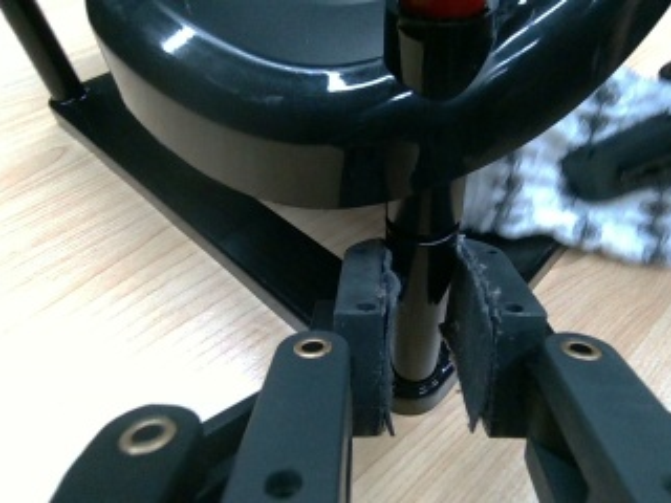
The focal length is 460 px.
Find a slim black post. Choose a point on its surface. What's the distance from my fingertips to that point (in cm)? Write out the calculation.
Where the fingertips would meet: at (414, 282), depth ≈ 11.4 cm
Slim black post: at (61, 78), depth ≈ 23.7 cm
Forward = object depth − fingertip depth = 23.7 − 11.4 = 12.3 cm
Right of the fingertips ≈ -17.4 cm
Down from the fingertips ≈ -9.8 cm
Total distance = √(forward² + right² + down²) = √(12.3² + (-17.4)² + (-9.8)²) = 23.5 cm
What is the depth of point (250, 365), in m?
0.16
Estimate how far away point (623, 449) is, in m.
0.05
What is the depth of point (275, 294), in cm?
16.7
